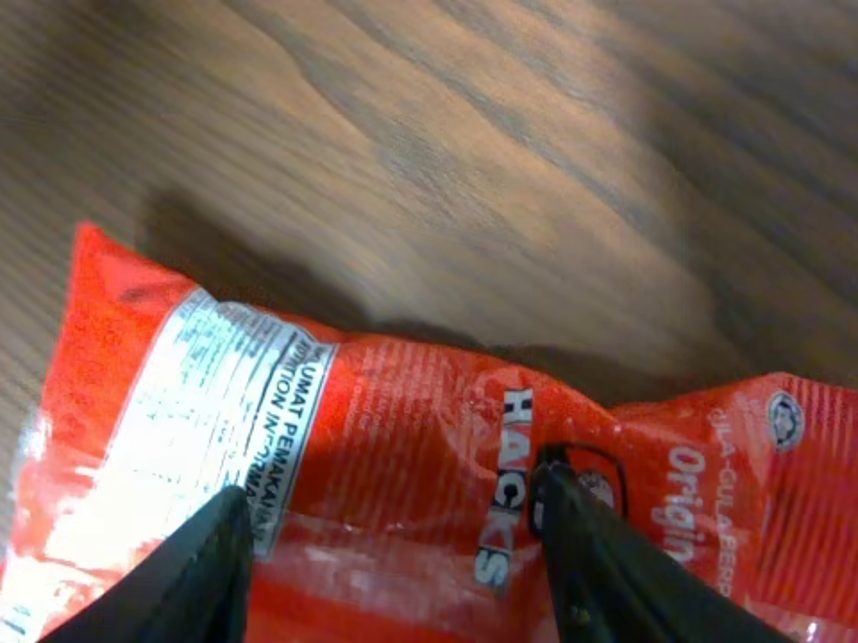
- the packet distance from lens: 3.7 in
- shift to point the fingers at the packet: 0.0 in to the left, 0.6 in up
